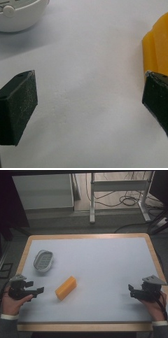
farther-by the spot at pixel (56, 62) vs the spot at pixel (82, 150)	3.6cm.
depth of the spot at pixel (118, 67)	19.2cm.
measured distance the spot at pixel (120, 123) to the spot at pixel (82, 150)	4.8cm.
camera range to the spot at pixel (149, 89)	10.1cm.
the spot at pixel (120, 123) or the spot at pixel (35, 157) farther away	The spot at pixel (120, 123).
